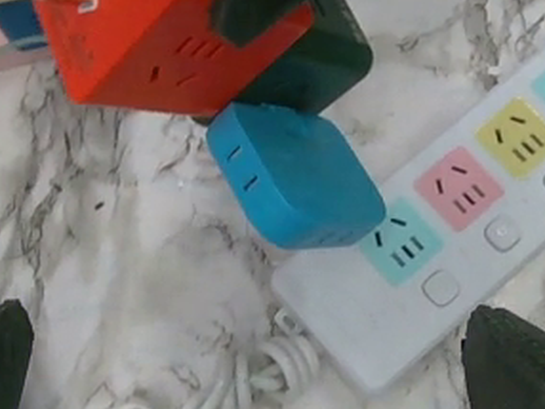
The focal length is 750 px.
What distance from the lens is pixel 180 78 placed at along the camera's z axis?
0.23 m

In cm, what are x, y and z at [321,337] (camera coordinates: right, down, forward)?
(2.3, 6.4, 35.3)

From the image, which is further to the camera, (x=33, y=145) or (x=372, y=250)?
(x=33, y=145)

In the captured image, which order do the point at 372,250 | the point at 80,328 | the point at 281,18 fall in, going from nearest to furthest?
the point at 281,18 < the point at 372,250 < the point at 80,328

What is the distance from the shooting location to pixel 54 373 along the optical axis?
381mm

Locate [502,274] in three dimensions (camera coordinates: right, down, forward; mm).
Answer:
(111, 34, 360)

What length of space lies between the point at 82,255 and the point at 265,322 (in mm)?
104

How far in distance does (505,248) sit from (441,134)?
0.270 feet

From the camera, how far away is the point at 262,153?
0.816ft

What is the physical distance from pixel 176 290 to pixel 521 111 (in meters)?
0.20

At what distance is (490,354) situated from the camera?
0.13 meters

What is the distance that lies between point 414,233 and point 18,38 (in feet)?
0.75

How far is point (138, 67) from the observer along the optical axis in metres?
0.22

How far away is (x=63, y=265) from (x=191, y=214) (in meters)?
0.07

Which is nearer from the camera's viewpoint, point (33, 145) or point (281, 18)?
point (281, 18)

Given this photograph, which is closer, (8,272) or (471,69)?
(8,272)

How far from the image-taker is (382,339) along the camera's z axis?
35.1cm

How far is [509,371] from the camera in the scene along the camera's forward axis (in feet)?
0.39

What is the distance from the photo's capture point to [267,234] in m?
0.25

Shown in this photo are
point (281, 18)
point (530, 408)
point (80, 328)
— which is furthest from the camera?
point (80, 328)

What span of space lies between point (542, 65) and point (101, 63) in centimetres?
26.0

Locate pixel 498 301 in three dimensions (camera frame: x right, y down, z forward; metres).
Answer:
(0.118, 0.051, 0.386)

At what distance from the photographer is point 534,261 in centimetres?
39.2
